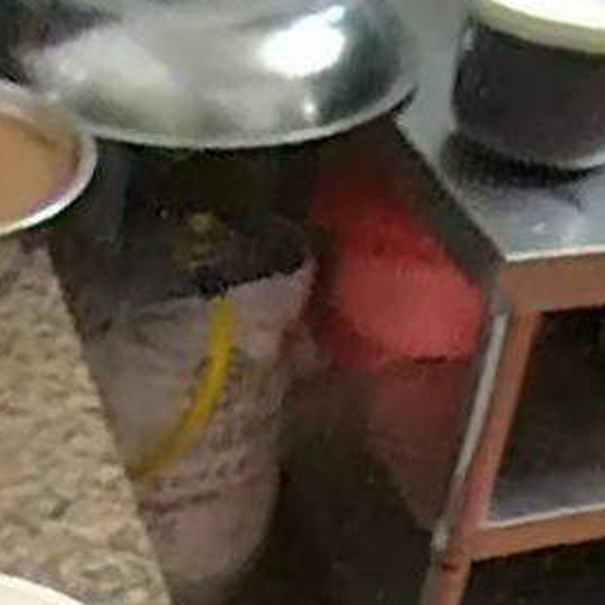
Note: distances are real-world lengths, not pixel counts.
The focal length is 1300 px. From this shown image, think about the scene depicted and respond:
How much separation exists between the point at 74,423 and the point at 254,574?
2.306 ft

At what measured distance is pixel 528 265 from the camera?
3.284 feet

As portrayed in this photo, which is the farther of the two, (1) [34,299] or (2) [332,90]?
(2) [332,90]

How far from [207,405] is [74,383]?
53.2cm

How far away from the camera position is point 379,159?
3.697ft

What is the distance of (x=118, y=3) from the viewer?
1.196 meters

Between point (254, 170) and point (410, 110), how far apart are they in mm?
142

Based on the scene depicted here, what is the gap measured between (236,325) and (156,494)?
20.9cm

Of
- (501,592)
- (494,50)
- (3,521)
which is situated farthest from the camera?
(501,592)

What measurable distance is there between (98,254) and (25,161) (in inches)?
10.93

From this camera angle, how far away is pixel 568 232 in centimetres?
99.4

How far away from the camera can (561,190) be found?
1.034 meters

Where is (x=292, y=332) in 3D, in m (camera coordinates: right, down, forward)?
(-0.010, 0.030, 1.311)

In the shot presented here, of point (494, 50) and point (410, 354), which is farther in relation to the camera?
point (410, 354)

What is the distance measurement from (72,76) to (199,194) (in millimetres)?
149

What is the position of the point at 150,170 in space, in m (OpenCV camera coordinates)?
(-0.135, -0.116, 1.155)

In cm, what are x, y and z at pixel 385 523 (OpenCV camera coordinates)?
(9.0, 23.8, 139.3)

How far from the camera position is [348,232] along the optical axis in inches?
47.19

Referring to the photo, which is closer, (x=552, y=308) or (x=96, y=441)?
(x=96, y=441)

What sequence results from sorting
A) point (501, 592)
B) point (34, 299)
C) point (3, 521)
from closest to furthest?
point (3, 521) < point (34, 299) < point (501, 592)

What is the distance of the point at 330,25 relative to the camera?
1176mm

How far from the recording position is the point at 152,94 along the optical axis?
1135mm

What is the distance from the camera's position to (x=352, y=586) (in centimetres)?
142.5
